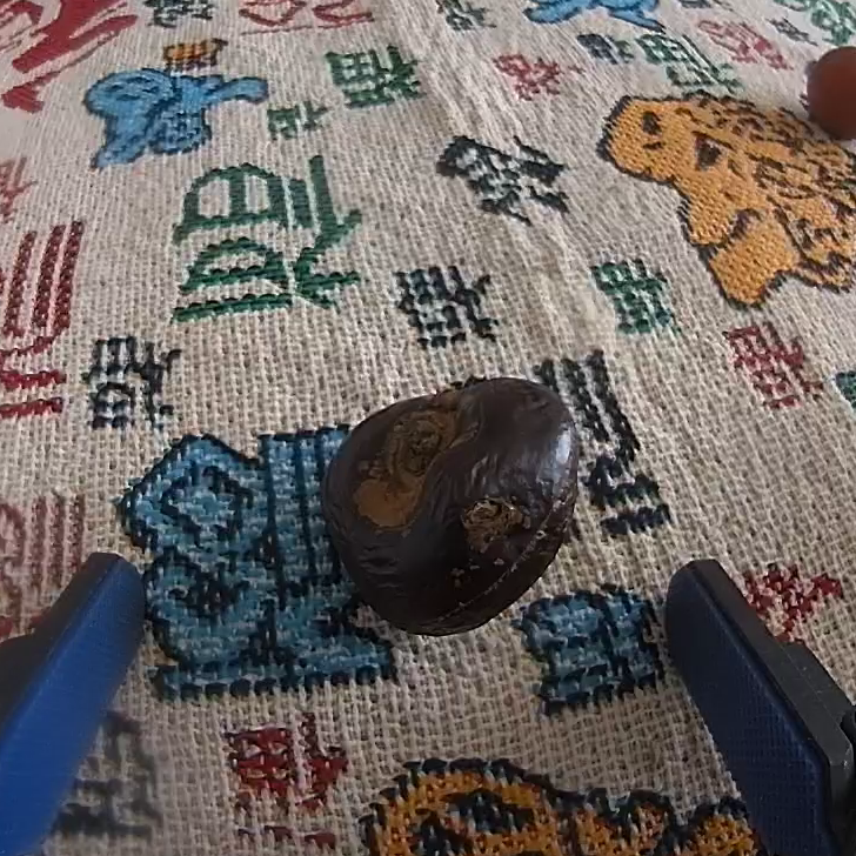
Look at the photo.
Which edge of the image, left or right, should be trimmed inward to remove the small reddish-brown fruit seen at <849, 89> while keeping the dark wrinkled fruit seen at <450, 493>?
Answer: right
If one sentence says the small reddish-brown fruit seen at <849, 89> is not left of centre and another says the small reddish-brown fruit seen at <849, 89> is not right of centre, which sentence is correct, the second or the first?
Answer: the first
